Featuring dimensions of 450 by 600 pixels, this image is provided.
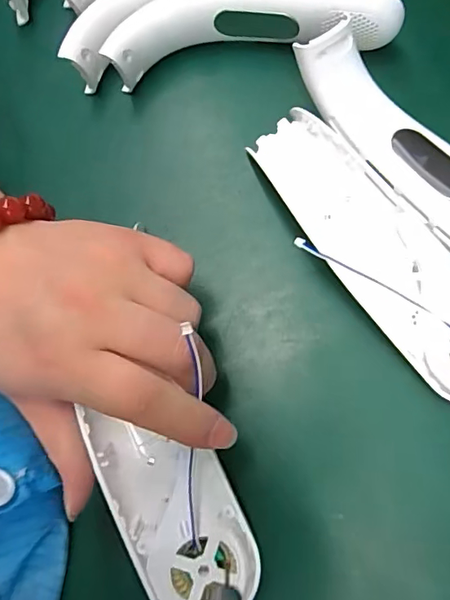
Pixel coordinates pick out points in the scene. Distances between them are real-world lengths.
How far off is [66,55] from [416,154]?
0.778 feet

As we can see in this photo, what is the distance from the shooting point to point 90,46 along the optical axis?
31.1cm

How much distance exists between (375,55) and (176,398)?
268 mm

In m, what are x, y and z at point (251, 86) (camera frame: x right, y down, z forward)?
(0.019, -0.151, 0.316)

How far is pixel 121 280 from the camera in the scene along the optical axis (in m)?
0.227

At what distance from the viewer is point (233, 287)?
0.297 metres

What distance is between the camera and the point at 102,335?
21.7 centimetres

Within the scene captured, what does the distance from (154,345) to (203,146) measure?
0.509 feet

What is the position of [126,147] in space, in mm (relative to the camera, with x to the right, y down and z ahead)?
(-66, -106, 323)

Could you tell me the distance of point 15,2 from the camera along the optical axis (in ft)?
1.161

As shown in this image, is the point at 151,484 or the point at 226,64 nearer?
the point at 151,484

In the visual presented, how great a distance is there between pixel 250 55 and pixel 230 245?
0.486ft

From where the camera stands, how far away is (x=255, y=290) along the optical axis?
0.294 metres

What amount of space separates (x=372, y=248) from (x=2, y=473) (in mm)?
206

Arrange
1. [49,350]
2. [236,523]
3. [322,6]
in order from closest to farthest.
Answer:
[49,350] < [236,523] < [322,6]

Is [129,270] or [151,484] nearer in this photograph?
[129,270]

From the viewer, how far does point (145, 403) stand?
8.39 inches

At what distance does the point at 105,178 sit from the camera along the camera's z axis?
317 millimetres

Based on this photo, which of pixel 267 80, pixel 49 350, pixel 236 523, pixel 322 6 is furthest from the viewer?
pixel 267 80

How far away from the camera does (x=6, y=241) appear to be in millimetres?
241

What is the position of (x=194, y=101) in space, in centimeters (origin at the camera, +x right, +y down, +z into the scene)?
(-2.2, -14.3, 32.8)

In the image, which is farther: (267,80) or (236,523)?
(267,80)
